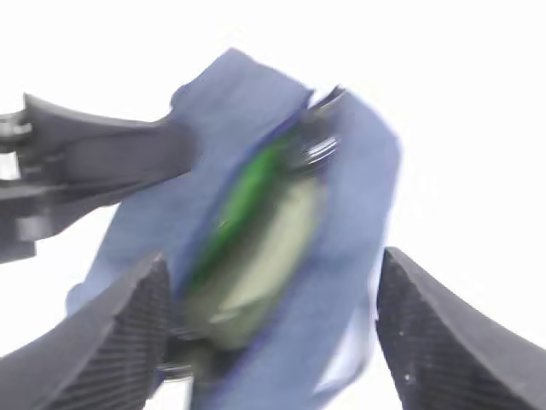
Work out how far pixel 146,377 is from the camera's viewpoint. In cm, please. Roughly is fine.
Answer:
Pixel 146,377 sits about 10 cm away.
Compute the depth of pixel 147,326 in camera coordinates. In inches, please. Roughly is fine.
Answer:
Looks like 4 in.
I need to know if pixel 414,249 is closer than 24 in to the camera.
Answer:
Yes.
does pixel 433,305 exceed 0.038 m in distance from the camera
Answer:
Yes.
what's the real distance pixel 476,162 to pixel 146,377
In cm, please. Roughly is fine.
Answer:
Around 28 cm, point to point.
